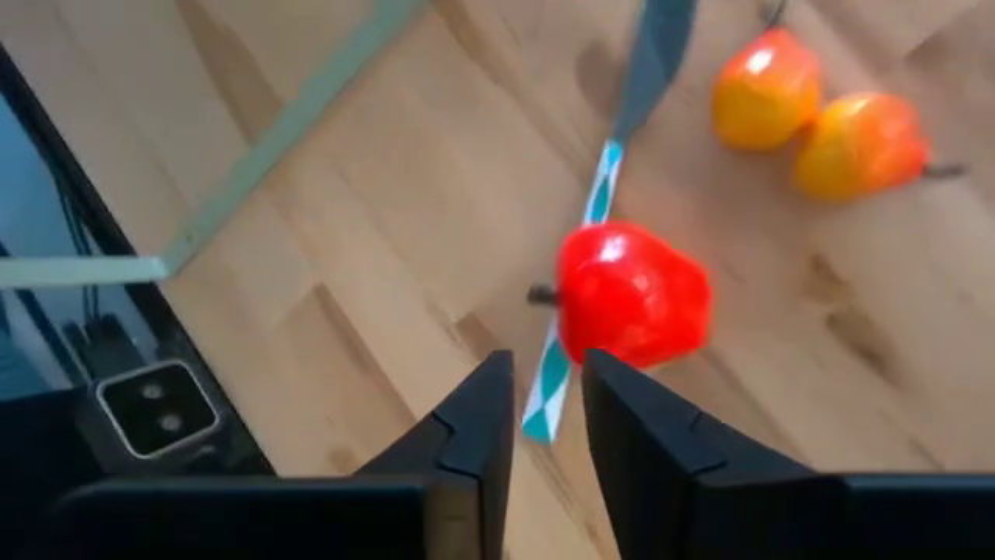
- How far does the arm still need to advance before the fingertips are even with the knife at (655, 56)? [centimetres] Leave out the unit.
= 10.4
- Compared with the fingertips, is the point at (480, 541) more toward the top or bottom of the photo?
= bottom
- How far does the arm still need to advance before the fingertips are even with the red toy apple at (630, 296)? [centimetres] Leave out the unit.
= 6.3
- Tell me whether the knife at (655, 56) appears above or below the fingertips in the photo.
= above
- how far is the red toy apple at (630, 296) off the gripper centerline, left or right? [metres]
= 0.031 to the right
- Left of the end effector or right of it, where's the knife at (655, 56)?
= right
